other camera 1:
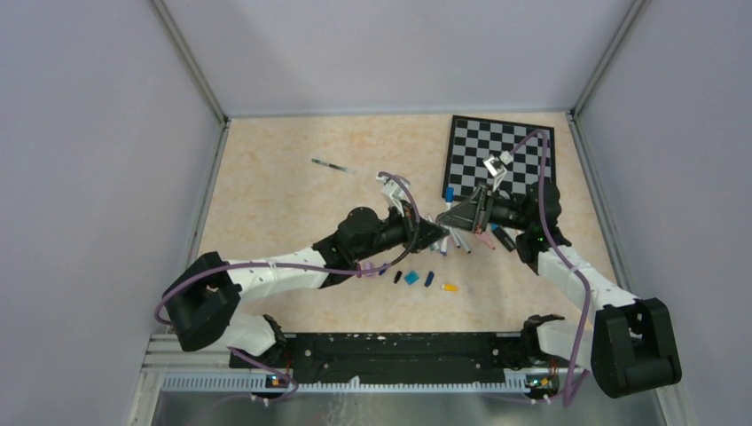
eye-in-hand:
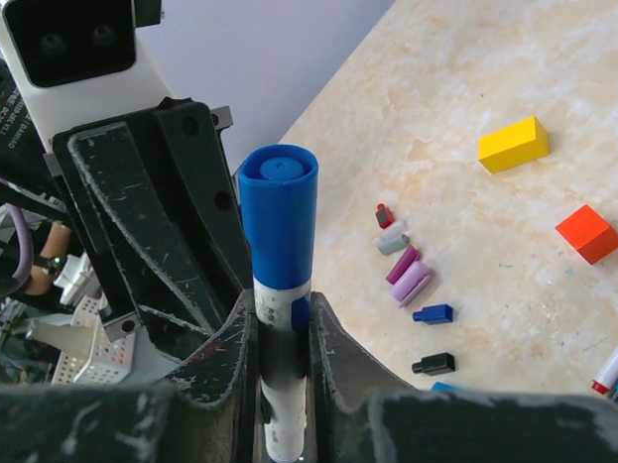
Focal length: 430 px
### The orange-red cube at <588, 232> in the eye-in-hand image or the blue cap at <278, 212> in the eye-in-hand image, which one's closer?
The blue cap

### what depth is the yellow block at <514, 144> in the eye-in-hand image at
Approx. 355mm

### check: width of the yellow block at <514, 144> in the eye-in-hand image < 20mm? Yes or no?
No

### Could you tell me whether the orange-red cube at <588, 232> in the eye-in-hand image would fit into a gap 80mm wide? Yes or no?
Yes

